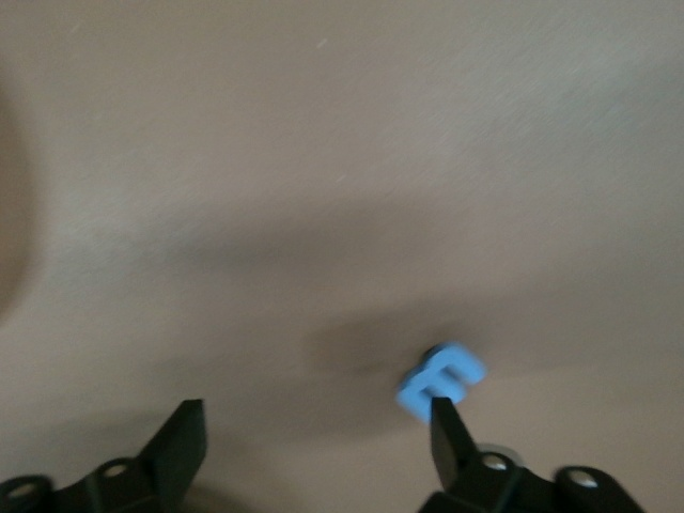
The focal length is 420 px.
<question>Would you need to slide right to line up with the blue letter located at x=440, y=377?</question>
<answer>yes</answer>
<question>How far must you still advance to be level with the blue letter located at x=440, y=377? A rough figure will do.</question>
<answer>approximately 3 centimeters</answer>
